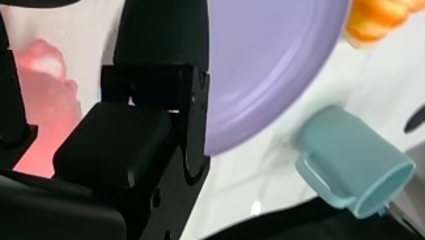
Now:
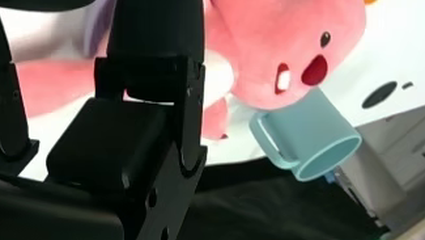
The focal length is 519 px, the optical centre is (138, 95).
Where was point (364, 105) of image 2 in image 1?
[406, 129]
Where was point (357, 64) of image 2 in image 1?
[392, 87]
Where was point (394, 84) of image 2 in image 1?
out of view
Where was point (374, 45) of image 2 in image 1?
[407, 67]
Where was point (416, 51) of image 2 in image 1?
out of view
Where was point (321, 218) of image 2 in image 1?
out of view
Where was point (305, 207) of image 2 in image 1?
out of view
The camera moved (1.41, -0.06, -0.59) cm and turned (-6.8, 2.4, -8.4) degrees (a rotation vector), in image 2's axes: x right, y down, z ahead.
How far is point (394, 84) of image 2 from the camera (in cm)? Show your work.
Same point in image 1: out of view, so can't triangulate
Depth: about 72.8 cm
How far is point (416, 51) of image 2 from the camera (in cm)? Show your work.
Same point in image 1: out of view, so can't triangulate
Depth: about 67.1 cm
